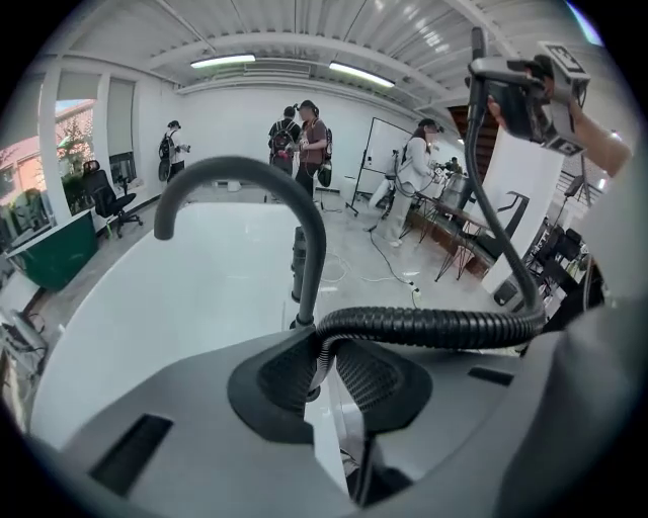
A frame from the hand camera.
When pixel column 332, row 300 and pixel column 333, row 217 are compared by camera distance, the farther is pixel column 333, row 217.
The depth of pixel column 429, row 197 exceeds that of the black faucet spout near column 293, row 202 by 1.48 m.
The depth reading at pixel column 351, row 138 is 3.22 m.
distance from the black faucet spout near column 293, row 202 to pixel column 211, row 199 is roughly 3.27 m
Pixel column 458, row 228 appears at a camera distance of 2.14 m.
